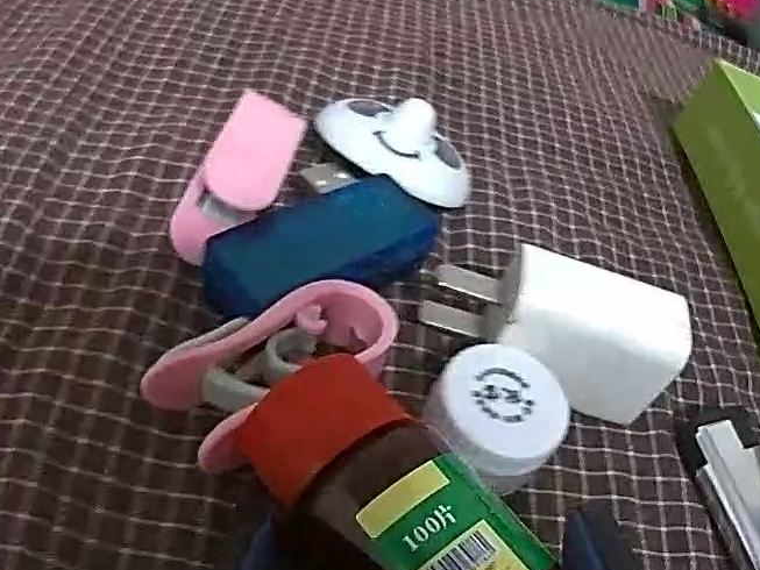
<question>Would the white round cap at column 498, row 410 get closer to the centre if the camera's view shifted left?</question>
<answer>No</answer>
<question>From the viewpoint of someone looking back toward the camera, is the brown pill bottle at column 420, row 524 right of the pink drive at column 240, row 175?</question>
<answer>No</answer>
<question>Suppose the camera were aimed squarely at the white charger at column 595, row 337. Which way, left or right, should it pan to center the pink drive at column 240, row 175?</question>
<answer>Left</answer>
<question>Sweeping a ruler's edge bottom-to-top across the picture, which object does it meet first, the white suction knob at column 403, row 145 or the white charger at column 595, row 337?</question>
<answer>The white charger</answer>
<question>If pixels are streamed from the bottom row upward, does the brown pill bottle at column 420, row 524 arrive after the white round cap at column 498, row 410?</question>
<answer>No</answer>
